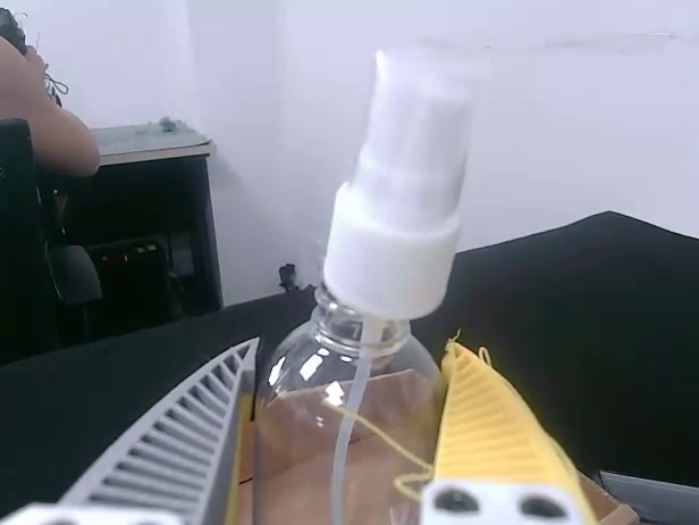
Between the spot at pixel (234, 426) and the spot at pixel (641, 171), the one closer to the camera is the spot at pixel (234, 426).
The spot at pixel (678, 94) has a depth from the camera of 626 mm.
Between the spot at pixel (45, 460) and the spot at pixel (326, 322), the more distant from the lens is the spot at pixel (45, 460).
